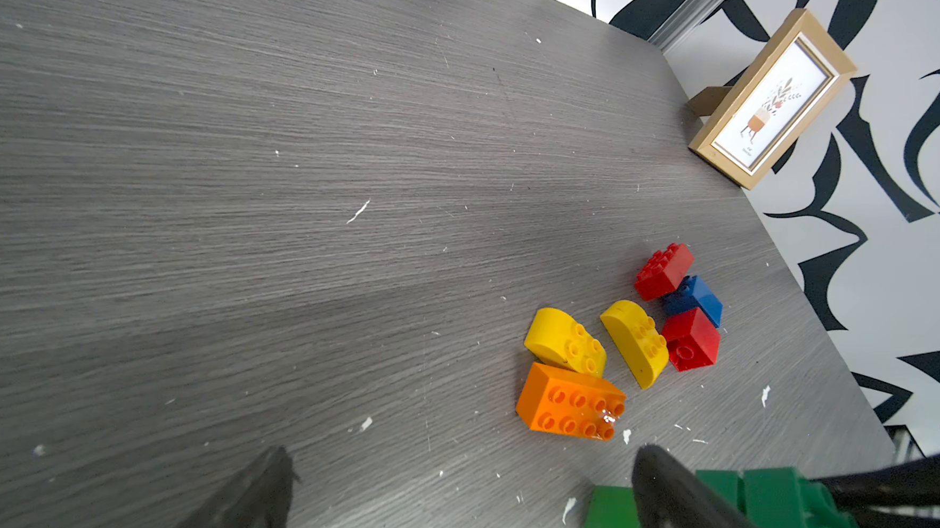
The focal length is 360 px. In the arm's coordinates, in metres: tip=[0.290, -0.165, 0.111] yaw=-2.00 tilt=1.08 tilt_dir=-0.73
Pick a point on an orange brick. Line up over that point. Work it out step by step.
Orange brick: pixel (569, 404)
Where the gripper would land: (359, 479)
Gap right in the image: about 0.113 m
Gap up in the image: about 0.036 m
Image right, in the arm's axes = (cos(yaw), sin(yaw)) = (cos(-2.00), sin(-2.00)) = (-0.416, -0.909)
Image up, in the arm's axes = (-sin(yaw), cos(yaw)) = (0.909, -0.416)
Move = gap right * image right + gap up * image up = 0.113 * (-0.416, -0.909) + 0.036 * (0.909, -0.416) = (-0.014, -0.118) m
New position = tip + move = (0.290, -0.165) + (-0.014, -0.118) = (0.276, -0.283) m
Length of the move = sqrt((-0.014)^2 + (-0.118)^2) = 0.119 m
Already lined up (within 0.02 m)? 0.119 >= 0.02, so no
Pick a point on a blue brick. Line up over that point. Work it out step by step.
Blue brick: pixel (694, 295)
Where the gripper would land: (359, 479)
Gap right in the image: about 0.277 m
Gap up in the image: about 0.138 m
Image right, in the arm's axes = (cos(yaw), sin(yaw)) = (cos(-2.00), sin(-2.00)) = (-0.416, -0.909)
Image up, in the arm's axes = (-sin(yaw), cos(yaw)) = (0.909, -0.416)
Move = gap right * image right + gap up * image up = 0.277 * (-0.416, -0.909) + 0.138 * (0.909, -0.416) = (0.010, -0.309) m
New position = tip + move = (0.290, -0.165) + (0.010, -0.309) = (0.300, -0.474) m
Length of the move = sqrt(0.010^2 + (-0.309)^2) = 0.309 m
Already lined up (within 0.02 m)? 0.309 >= 0.02, so no
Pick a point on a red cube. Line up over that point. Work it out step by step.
Red cube: pixel (690, 333)
Where the gripper would land: (359, 479)
Gap right in the image: about 0.254 m
Gap up in the image: about 0.101 m
Image right, in the arm's axes = (cos(yaw), sin(yaw)) = (cos(-2.00), sin(-2.00)) = (-0.416, -0.909)
Image up, in the arm's axes = (-sin(yaw), cos(yaw)) = (0.909, -0.416)
Move = gap right * image right + gap up * image up = 0.254 * (-0.416, -0.909) + 0.101 * (0.909, -0.416) = (-0.014, -0.273) m
New position = tip + move = (0.290, -0.165) + (-0.014, -0.273) = (0.276, -0.438) m
Length of the move = sqrt((-0.014)^2 + (-0.273)^2) = 0.273 m
Already lined up (within 0.02 m)? 0.273 >= 0.02, so no
